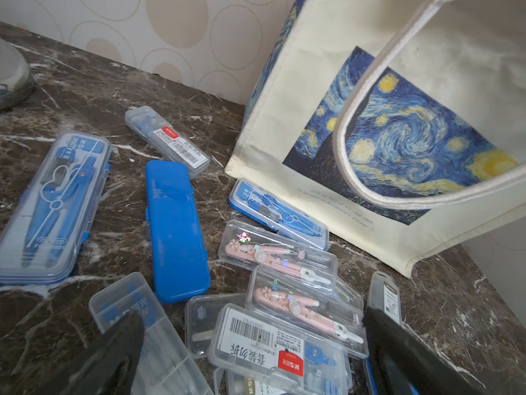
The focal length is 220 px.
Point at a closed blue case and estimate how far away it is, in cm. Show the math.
Pixel: (176, 229)
Edge pixels: (167, 161), (184, 299)
Size in the image = √((184 - 167)² + (299 - 161)²) = 139 px
Physical size ≈ 15.7 cm
Distance = focal length · physical size / size in the image = 220 · 15.7 / 139 = 24.8 cm
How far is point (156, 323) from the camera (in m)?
0.180
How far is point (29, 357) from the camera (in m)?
0.150
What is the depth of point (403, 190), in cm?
30.8
